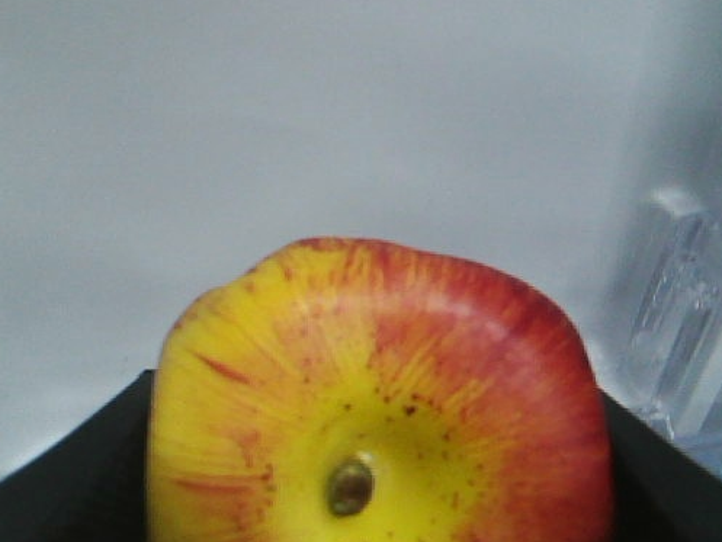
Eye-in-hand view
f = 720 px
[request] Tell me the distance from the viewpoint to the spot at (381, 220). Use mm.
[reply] It's about 231 mm away.
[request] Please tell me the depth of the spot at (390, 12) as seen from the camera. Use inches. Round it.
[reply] 7 in, roughly.
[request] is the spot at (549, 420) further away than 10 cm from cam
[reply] No
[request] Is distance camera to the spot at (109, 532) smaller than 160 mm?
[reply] Yes
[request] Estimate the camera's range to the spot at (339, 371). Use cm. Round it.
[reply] Roughly 9 cm.
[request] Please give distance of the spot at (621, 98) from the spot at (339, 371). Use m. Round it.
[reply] Straight line: 0.17 m.
